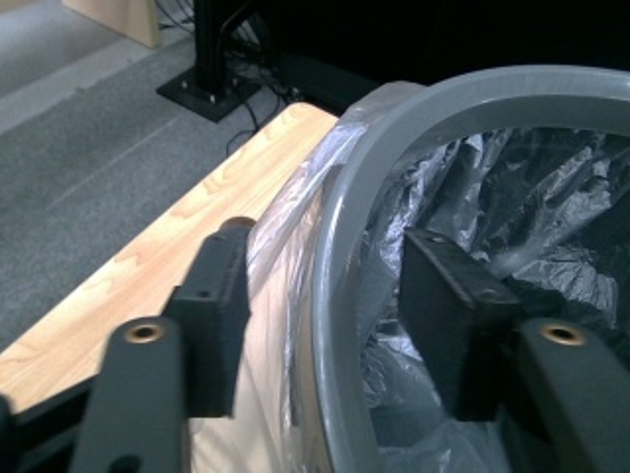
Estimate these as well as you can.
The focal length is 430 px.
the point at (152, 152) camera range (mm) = 1424
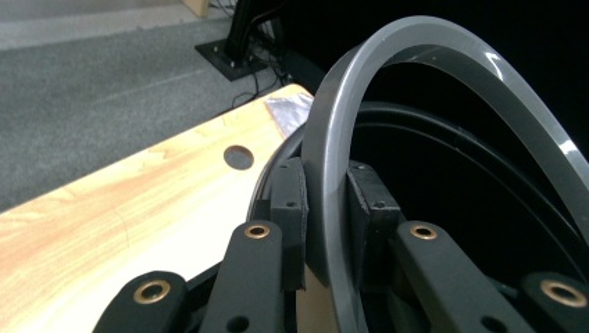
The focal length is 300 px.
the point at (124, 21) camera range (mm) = 1568
